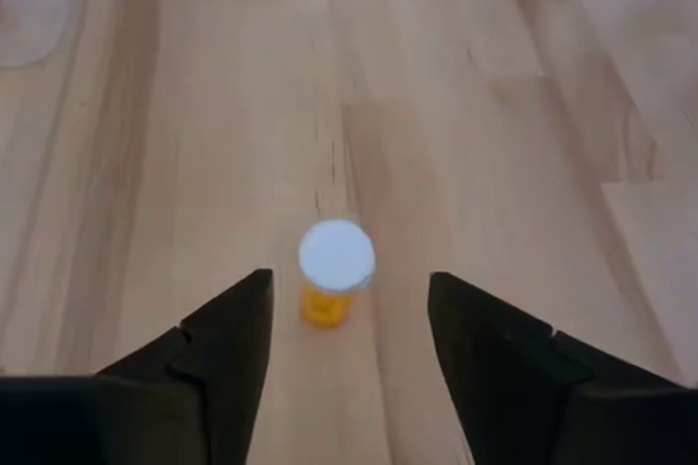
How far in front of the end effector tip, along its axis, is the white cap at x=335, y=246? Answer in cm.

5.1 centimetres

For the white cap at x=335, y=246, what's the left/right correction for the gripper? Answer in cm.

left 0.4 centimetres

